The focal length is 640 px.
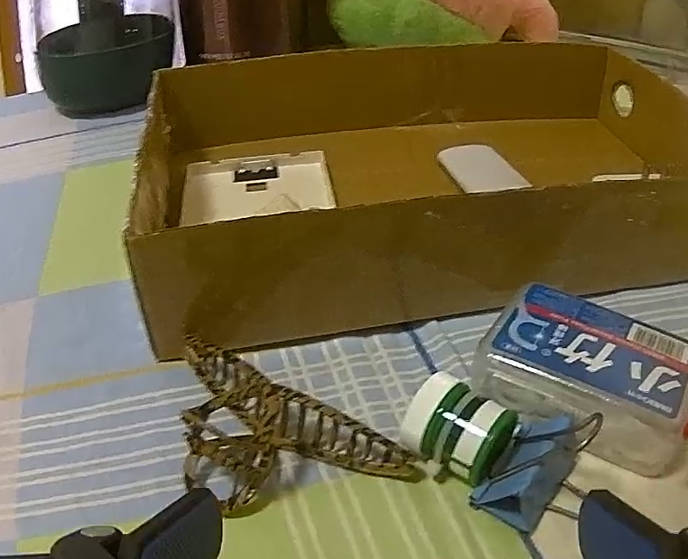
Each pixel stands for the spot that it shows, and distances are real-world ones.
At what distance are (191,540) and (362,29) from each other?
0.495m

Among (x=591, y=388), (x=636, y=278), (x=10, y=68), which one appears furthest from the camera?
(x=10, y=68)

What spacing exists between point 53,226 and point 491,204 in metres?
0.262

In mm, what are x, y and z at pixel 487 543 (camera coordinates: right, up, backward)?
(48, -89, -202)

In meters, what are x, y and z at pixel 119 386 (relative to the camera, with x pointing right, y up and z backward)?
(-0.097, -0.044, -0.261)

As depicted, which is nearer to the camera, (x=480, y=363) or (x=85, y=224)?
(x=480, y=363)

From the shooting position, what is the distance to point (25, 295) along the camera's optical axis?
31.3 cm

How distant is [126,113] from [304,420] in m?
0.377

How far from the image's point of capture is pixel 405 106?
17.81 inches

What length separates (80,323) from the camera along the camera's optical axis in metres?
0.295

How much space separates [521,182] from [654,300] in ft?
0.375

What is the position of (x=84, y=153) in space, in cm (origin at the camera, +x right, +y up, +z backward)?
(-19.4, 9.6, -44.9)

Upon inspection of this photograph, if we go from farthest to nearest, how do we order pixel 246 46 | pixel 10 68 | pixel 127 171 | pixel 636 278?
pixel 10 68 > pixel 246 46 > pixel 127 171 > pixel 636 278

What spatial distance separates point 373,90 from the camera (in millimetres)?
440

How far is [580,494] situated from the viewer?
0.211m

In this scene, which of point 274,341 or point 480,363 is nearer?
point 480,363

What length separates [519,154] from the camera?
1.402ft

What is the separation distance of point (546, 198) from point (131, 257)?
17.0 cm

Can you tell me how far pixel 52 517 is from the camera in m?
0.207

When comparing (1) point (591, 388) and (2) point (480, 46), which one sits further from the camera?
(2) point (480, 46)

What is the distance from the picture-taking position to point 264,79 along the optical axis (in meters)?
0.420

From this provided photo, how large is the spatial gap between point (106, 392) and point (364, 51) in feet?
0.934

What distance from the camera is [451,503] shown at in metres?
0.216
